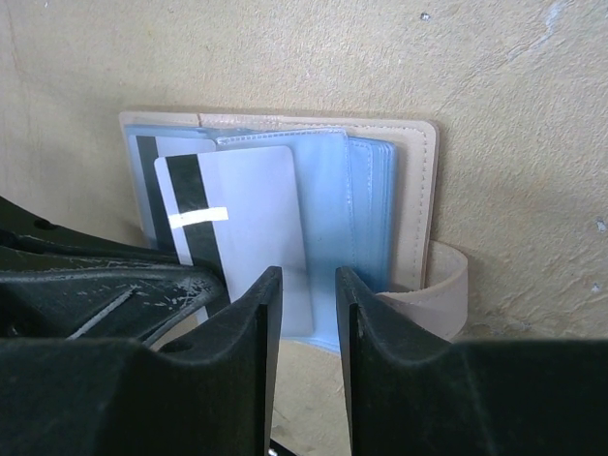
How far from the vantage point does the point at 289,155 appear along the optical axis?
143mm

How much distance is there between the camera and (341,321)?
130 mm

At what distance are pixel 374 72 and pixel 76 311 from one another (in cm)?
14.6

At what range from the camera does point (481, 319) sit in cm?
13.2

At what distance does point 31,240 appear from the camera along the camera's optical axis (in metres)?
0.158

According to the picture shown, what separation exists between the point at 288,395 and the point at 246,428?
0.472ft

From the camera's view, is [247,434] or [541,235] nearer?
[247,434]

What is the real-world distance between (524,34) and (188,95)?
13.3cm

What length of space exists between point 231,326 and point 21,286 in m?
0.107

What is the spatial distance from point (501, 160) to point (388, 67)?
46mm

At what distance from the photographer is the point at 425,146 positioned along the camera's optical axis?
0.122m

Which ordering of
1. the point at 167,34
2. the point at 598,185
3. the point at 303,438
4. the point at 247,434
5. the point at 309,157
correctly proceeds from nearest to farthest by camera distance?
the point at 247,434 → the point at 598,185 → the point at 309,157 → the point at 167,34 → the point at 303,438

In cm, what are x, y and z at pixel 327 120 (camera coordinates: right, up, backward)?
(0.9, 3.9, -13.9)

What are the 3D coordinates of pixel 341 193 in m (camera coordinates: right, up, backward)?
(0.014, 0.013, -0.138)

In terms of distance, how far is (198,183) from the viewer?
166 millimetres

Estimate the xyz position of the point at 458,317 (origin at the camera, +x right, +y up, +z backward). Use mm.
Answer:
(53, -31, -128)

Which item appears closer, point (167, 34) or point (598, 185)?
point (598, 185)

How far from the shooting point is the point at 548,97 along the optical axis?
0.103 metres

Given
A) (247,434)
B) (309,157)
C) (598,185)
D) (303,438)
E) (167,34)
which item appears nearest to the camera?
(247,434)

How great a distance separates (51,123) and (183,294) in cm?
16.1

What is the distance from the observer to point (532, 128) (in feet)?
0.350

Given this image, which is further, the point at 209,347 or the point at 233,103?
the point at 233,103

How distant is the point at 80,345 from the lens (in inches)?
1.37
